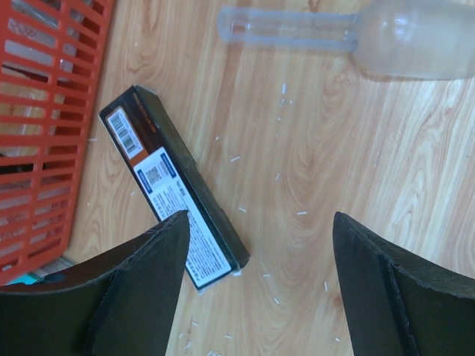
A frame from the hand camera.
Input: How far do the fingertips need to slide left or right to match up with the scoop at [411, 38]?
Options: 0.12 meters left | 0.12 meters right
Output: 0.12 meters right
Input: What's the along-axis gap between the gripper tips and the scoop?
Options: 0.18 meters | 0.10 meters
Output: 0.18 meters
Input: Does the red basket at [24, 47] appear on the left or right relative to the tool tip?
Options: right | left
Output: left
